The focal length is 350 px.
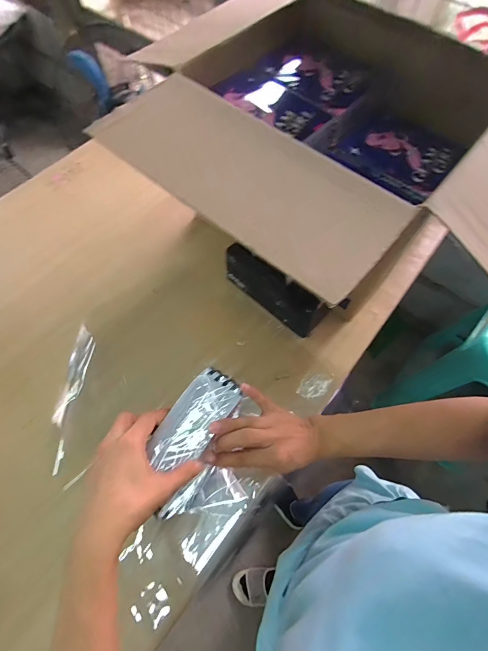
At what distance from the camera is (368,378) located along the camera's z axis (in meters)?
1.675

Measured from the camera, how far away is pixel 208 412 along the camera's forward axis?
0.387m

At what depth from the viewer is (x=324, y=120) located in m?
0.570

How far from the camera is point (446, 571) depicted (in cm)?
19.3

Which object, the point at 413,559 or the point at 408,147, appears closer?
the point at 413,559

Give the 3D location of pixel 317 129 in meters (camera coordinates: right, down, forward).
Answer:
(0.121, -0.322, 0.571)

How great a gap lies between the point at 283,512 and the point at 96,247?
3.865 ft

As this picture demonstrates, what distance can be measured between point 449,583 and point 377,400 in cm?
147.5

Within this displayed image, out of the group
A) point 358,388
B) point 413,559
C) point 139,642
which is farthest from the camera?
point 358,388

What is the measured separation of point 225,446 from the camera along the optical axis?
376 millimetres

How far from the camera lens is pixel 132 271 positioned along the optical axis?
0.716 metres

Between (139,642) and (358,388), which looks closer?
(139,642)

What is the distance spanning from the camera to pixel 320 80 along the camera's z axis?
2.046 ft

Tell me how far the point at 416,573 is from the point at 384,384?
1598 mm

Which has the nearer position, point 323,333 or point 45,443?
point 45,443

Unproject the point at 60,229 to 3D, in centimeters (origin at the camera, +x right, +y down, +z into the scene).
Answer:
(-43.4, -22.7, 82.0)

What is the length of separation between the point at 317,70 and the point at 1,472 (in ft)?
2.833

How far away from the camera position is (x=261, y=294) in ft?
2.145

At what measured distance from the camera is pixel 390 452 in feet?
1.321

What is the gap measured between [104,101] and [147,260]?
33.60 inches

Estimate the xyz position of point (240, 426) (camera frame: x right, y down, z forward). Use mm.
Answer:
(-4, 110, 377)

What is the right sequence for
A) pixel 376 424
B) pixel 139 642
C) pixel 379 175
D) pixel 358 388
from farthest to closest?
pixel 358 388
pixel 379 175
pixel 139 642
pixel 376 424

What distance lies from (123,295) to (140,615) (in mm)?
523
